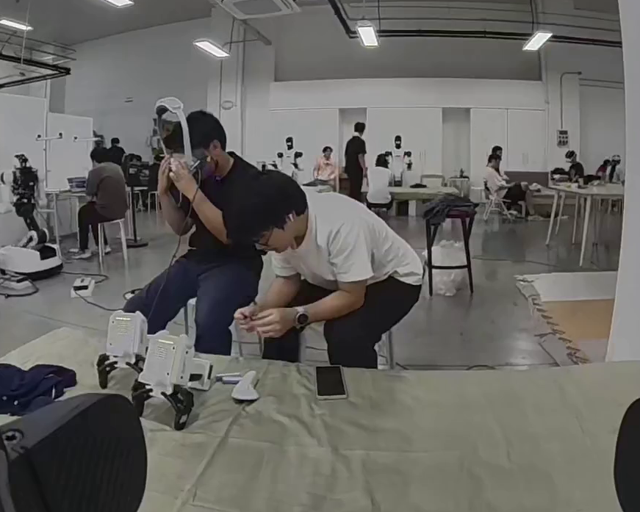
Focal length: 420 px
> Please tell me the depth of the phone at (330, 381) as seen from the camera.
Approximately 1.06 m
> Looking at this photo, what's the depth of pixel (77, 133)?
Approximately 5.13 m
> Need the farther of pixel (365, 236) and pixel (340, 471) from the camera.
Pixel (365, 236)
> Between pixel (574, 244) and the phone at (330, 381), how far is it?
Approximately 4.57 m
